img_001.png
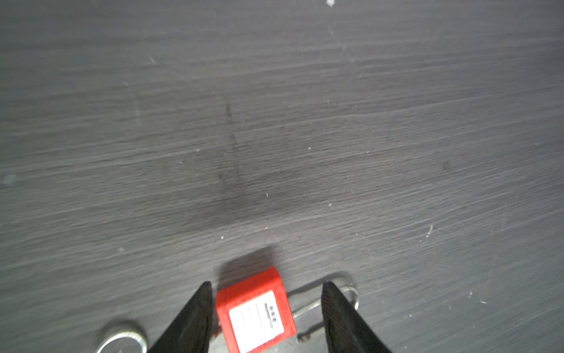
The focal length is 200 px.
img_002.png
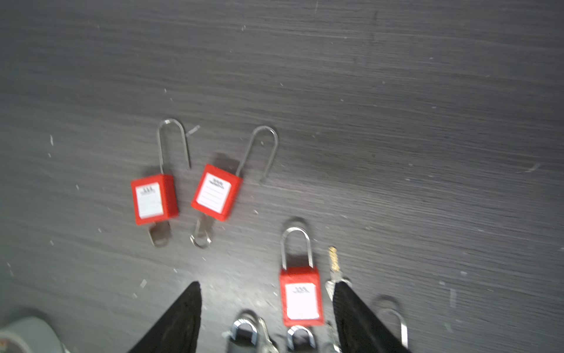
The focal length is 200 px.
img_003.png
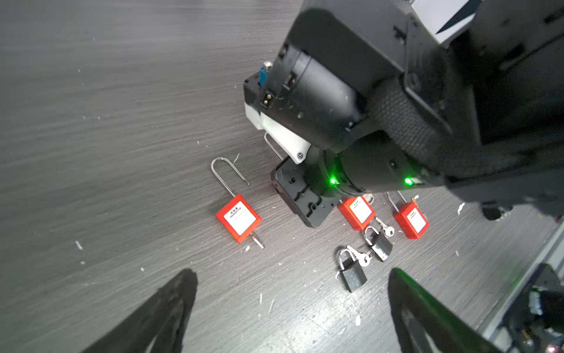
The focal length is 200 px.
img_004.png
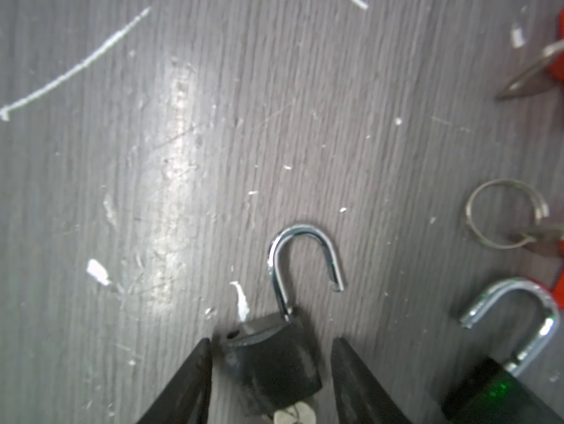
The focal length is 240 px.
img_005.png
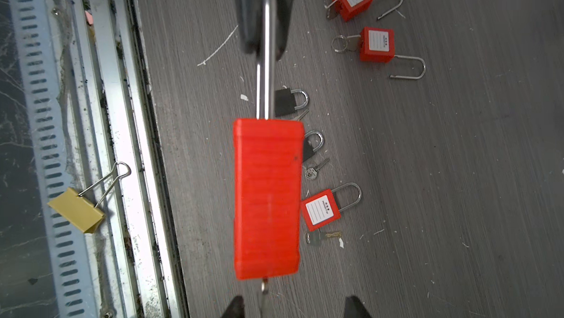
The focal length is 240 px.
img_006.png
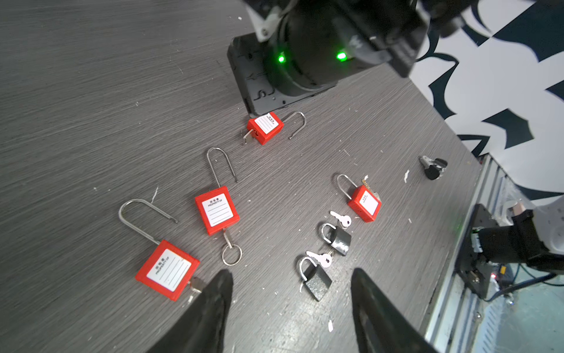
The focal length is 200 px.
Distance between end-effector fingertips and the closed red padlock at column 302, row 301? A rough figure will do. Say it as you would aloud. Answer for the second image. one hundred fifteen millimetres
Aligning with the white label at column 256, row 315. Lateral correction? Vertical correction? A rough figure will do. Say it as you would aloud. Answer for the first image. left by seven millimetres; down by forty-nine millimetres
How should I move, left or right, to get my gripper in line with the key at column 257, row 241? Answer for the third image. left
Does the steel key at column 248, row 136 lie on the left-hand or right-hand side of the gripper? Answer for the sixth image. left
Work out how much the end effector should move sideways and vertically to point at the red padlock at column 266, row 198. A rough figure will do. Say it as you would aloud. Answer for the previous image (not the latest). left by eight millimetres; up by forty-nine millimetres
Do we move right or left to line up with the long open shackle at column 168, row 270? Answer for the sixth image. left
